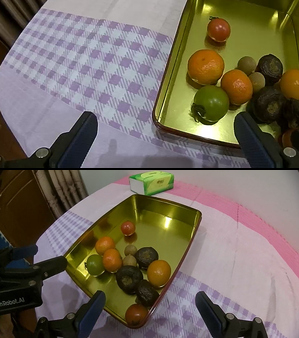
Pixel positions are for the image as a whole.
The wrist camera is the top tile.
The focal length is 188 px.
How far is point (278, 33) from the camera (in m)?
0.245
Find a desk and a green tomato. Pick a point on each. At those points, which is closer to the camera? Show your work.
Desk: pixel (94, 1), depth ≈ 30.3 cm
Green tomato: pixel (211, 105), depth ≈ 17.0 cm
Depths: 17.0 < 30.3
Closer to the camera: green tomato
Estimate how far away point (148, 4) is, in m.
0.286
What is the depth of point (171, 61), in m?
0.181
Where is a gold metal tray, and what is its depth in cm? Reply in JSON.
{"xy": [246, 1], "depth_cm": 27.8}
